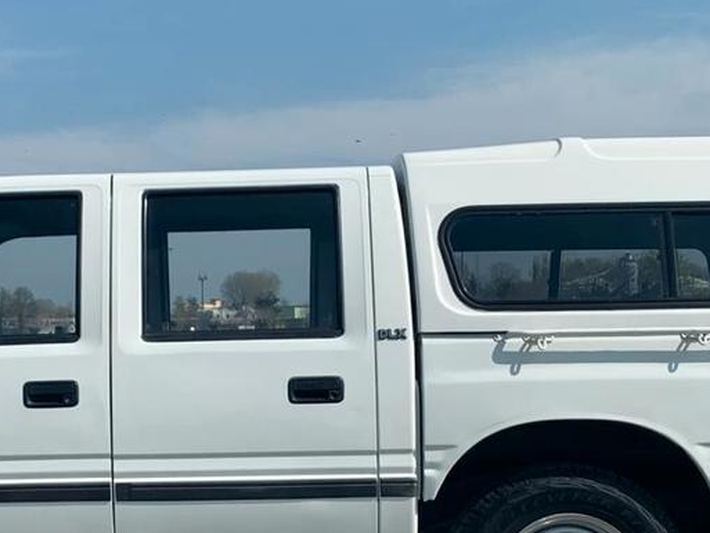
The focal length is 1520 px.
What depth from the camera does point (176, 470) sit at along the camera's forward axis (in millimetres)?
5647

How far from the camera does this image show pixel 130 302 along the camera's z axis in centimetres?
574

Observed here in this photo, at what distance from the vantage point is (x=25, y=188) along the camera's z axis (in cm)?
586

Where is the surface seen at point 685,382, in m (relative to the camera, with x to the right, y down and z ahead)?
(1.23, 0.44, 5.83)

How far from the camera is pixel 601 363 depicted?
5812 mm

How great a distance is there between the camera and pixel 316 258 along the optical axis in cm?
588

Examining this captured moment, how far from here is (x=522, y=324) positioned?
5811mm

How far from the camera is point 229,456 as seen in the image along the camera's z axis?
223 inches

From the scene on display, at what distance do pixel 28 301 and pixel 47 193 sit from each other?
43 cm

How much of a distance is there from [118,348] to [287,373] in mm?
643

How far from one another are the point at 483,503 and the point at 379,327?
2.58 feet

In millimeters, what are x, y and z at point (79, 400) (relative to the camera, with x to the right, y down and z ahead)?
(-1031, 499, 5623)

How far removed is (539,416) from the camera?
18.9 ft

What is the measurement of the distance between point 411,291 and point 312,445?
699 millimetres

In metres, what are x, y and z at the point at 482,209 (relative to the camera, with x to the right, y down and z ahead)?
(0.48, -0.21, 5.93)

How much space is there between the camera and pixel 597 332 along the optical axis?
582 cm

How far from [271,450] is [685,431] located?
1553 mm

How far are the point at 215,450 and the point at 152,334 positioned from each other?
50cm
